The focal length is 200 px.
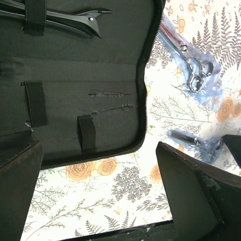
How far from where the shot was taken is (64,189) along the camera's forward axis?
24.3 cm

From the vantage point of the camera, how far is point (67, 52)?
0.186 meters

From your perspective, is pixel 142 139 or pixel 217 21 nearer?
pixel 142 139

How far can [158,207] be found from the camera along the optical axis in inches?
14.32

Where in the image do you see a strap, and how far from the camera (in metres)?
(35,15), 0.148 metres

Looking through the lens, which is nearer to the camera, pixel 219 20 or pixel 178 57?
pixel 178 57

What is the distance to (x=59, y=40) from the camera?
0.581 feet

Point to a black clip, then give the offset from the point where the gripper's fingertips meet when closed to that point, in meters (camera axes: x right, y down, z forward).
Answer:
(70, 17), offset (-0.026, -0.106, 0.014)

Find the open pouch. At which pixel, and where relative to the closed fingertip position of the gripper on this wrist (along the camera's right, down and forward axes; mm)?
(70,99), offset (-36, -40, 51)

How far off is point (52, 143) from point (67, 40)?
0.326ft

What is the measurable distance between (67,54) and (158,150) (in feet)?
0.404

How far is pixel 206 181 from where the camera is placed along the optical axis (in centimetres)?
8.3

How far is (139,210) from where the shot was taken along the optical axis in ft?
1.102

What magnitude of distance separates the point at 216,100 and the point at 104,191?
245 millimetres

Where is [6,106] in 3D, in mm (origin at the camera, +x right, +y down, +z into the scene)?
(-102, -12, 166)

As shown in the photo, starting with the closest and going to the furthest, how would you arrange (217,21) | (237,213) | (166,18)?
1. (237,213)
2. (166,18)
3. (217,21)

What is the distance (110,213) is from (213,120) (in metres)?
0.242

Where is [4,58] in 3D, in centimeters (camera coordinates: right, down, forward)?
(-10.0, -5.4, 15.9)

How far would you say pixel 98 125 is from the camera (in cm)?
21.6

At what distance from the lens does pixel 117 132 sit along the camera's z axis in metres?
0.229
